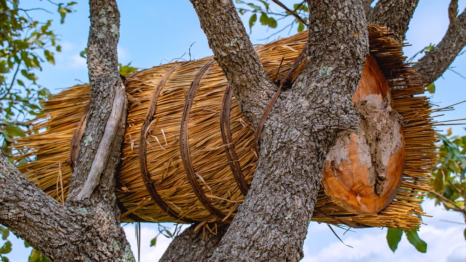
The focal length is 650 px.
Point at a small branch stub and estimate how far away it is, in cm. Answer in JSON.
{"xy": [105, 145], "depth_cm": 153.9}
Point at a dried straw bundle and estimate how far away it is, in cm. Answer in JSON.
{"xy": [209, 142], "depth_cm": 143.4}
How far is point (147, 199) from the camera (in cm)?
153.9
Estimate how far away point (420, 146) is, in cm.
156.3
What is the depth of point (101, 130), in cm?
155.8
